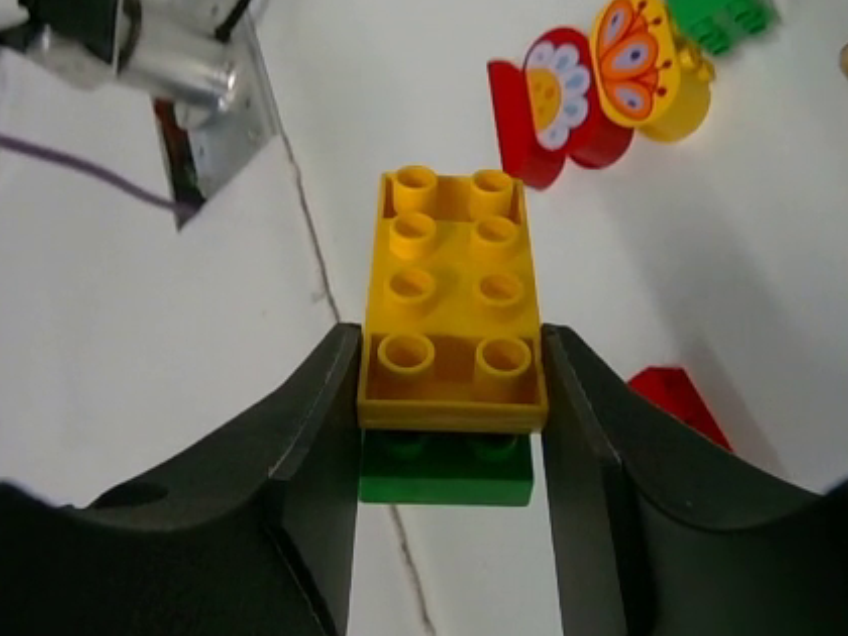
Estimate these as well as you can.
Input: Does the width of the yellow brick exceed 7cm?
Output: No.
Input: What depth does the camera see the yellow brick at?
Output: That's 14.2cm.
